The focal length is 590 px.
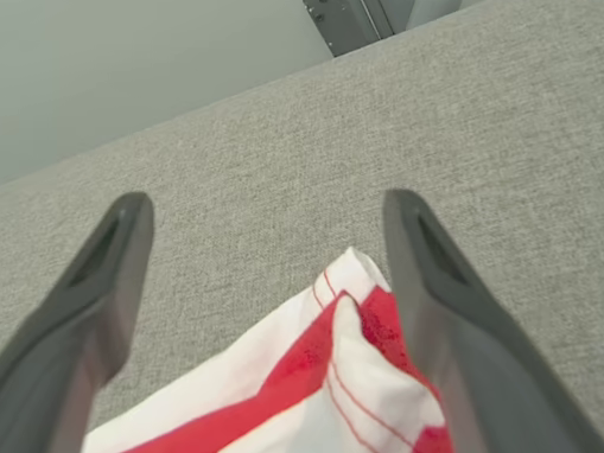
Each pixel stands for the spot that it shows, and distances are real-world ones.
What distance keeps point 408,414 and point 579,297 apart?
0.047 m

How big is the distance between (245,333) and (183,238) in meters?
0.049

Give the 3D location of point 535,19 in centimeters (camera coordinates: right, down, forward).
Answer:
(7.7, -6.8, 19.3)

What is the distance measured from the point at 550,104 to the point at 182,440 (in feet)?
0.463

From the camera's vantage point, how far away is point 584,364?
0.134 m

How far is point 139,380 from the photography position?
0.183 meters

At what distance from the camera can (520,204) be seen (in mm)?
158

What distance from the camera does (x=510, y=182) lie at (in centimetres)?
16.2

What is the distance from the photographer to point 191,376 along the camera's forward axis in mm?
173

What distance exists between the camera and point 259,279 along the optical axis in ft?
0.596

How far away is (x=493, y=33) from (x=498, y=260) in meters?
0.087

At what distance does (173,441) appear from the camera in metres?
0.169

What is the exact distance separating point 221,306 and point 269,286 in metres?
0.017

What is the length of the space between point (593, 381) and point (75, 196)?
8.22 inches

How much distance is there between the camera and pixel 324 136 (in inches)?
7.96

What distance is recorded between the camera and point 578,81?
6.70 inches

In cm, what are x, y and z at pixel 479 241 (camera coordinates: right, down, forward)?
(4.6, 0.4, 15.8)

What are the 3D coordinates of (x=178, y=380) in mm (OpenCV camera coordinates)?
(-37, 45, 175)
